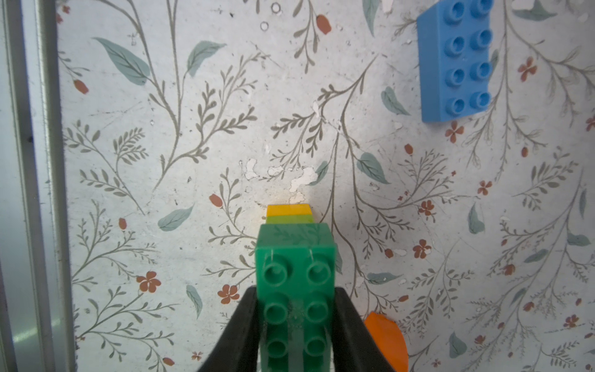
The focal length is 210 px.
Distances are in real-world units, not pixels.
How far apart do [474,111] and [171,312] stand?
0.886 feet

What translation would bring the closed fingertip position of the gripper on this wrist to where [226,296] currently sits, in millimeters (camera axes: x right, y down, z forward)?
(-59, 40, 82)

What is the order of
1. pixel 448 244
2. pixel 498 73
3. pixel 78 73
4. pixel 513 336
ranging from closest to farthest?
1. pixel 78 73
2. pixel 498 73
3. pixel 448 244
4. pixel 513 336

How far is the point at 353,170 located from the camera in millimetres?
158

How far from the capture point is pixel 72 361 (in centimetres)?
18.1

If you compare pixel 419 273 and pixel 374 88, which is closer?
pixel 374 88

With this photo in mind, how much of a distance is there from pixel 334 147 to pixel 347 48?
0.06 metres

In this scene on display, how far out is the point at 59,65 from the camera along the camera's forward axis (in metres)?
0.13

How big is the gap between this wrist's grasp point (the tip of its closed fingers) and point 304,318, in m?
0.01

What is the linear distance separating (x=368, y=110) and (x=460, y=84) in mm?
57

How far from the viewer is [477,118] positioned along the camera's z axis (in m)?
0.16

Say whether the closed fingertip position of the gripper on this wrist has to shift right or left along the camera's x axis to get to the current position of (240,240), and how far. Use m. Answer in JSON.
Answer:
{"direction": "left", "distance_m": 0.044}

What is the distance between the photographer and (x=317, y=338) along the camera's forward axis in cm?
8.3

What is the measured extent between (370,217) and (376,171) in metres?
0.04

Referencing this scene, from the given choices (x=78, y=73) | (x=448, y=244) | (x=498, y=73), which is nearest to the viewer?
(x=78, y=73)

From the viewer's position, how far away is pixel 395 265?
18.3 centimetres

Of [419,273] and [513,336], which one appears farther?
[513,336]

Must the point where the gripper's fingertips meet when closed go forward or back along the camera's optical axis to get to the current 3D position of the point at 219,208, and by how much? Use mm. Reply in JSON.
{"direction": "forward", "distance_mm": 62}

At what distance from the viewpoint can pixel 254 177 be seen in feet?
0.50

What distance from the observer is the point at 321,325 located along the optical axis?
0.09 m

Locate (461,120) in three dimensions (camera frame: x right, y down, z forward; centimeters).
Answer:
(12.5, -4.3, 15.6)

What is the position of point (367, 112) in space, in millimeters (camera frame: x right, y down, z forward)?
(52, -46, 149)

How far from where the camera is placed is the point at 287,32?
0.434 ft

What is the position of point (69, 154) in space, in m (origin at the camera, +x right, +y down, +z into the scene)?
(-0.152, -0.017, 0.140)

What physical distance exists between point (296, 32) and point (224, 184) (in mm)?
107

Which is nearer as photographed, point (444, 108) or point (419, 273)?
point (444, 108)

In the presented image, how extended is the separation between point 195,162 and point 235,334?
112 millimetres
